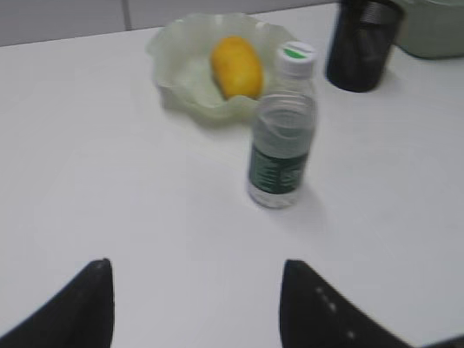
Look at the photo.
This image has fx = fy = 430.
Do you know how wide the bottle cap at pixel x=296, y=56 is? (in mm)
Something like 29 mm.
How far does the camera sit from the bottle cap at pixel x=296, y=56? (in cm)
About 33.5 cm.
